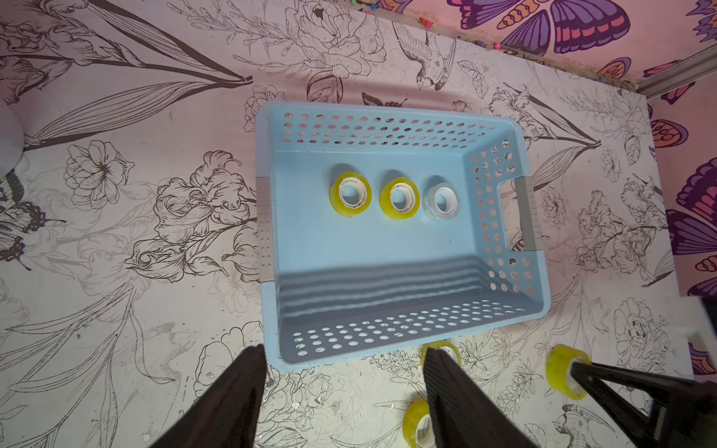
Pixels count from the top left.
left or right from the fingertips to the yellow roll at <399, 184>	Right.
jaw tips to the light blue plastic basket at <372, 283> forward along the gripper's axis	0.18m.
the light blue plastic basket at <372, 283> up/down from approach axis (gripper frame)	0.11m down.
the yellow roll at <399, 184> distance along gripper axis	0.24m.
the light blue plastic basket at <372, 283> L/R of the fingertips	Right.
